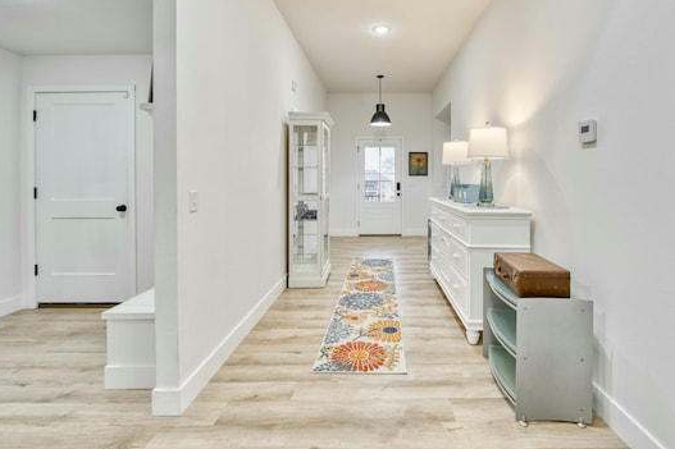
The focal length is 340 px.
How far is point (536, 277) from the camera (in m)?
1.731
